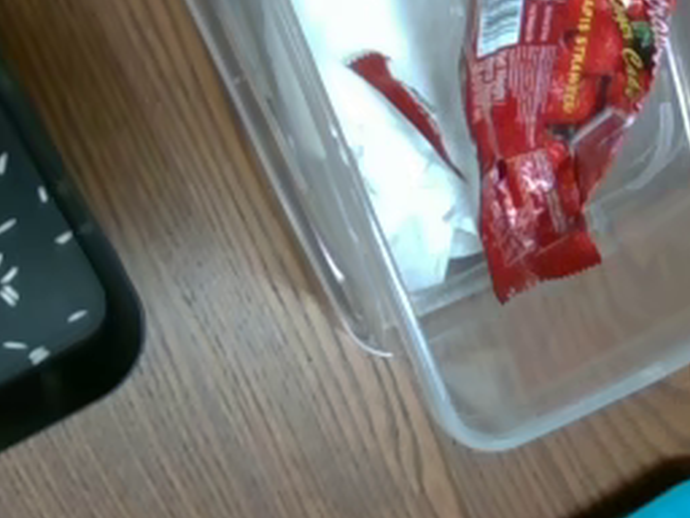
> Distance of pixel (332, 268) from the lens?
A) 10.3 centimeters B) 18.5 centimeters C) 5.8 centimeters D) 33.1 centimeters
D
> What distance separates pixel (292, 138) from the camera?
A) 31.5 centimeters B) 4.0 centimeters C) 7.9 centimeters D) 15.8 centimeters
A
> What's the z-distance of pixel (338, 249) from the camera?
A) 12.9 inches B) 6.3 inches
A
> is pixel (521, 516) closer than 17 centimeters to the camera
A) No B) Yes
A
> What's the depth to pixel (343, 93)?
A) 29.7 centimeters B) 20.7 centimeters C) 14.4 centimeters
A
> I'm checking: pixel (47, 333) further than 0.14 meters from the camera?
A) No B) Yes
B
